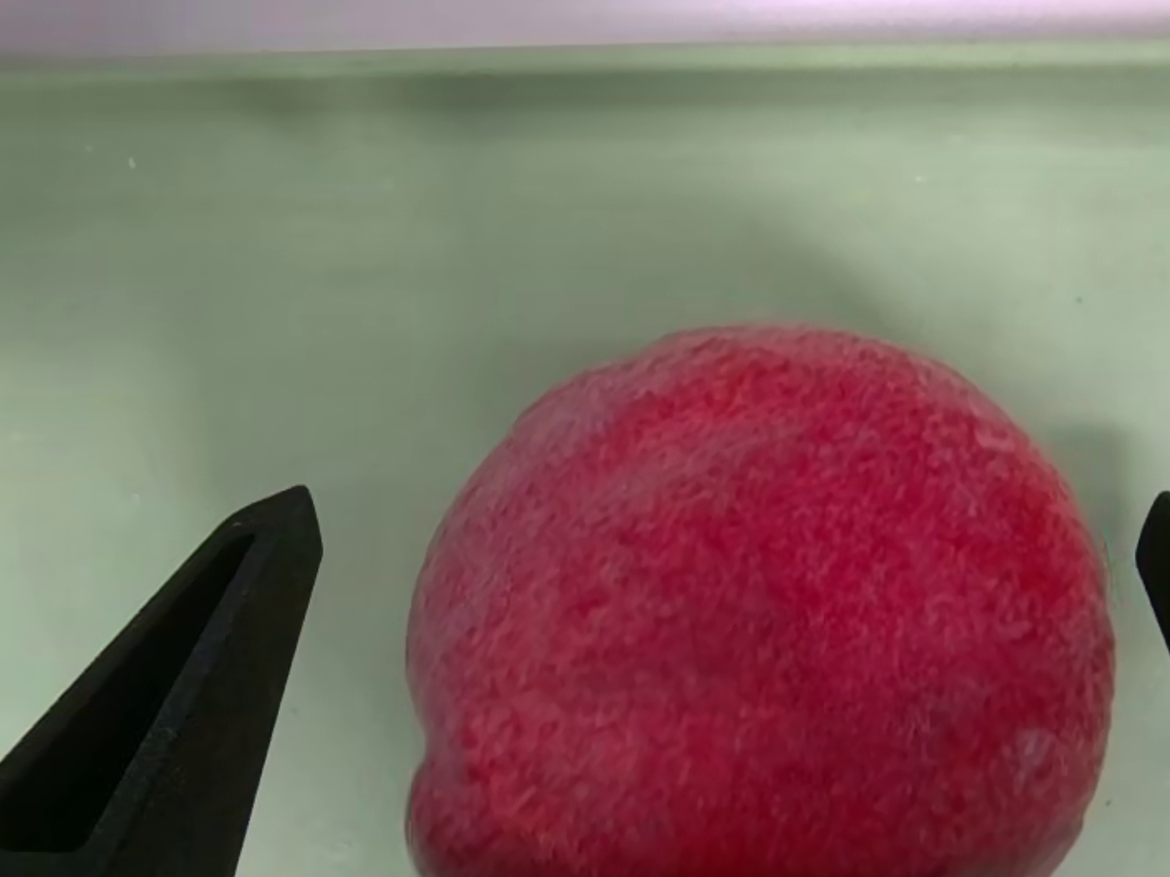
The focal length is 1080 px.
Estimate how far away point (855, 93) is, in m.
0.134
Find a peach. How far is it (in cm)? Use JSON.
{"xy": [761, 668], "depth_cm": 7.8}
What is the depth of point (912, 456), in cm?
8.6
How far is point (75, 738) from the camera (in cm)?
8.2
